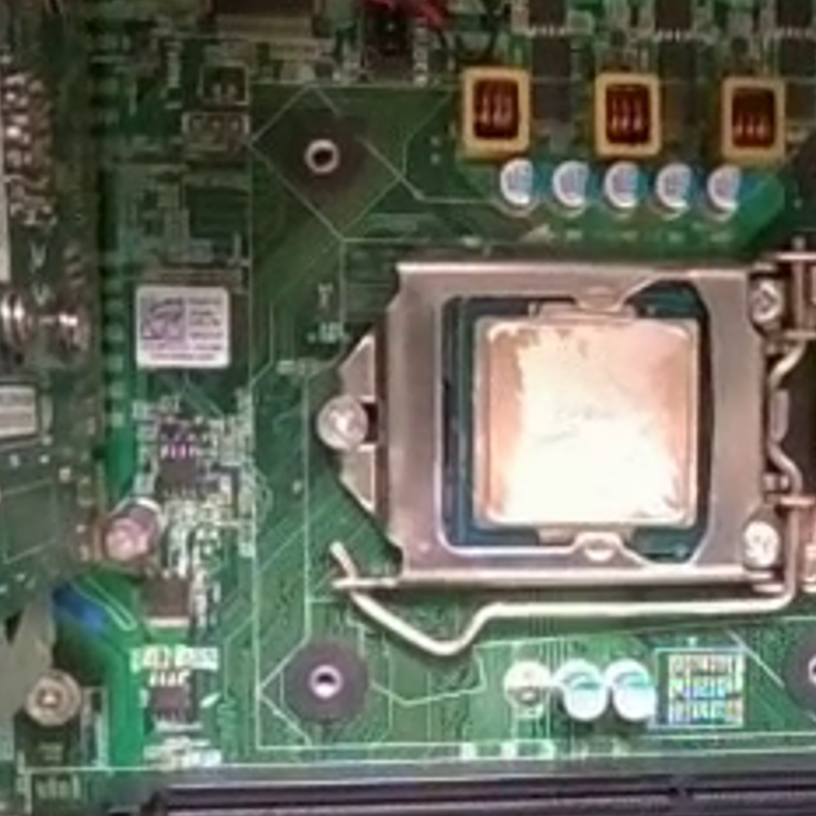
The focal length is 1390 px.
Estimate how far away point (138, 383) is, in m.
0.196
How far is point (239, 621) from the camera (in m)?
0.201
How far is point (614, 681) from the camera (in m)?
0.202
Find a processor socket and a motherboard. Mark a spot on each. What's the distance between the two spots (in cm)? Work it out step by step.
Processor socket: at (548, 429), depth ~ 19.8 cm
Motherboard: at (159, 229), depth ~ 19.4 cm
Gap across the image ~ 6.1 cm
Depth gap = 19.8 - 19.4 = 0.4 cm
Distance = sqrt(gap across the image**2 + depth gap**2) = sqrt(6.1**2 + 0.4**2) = 6.1 cm
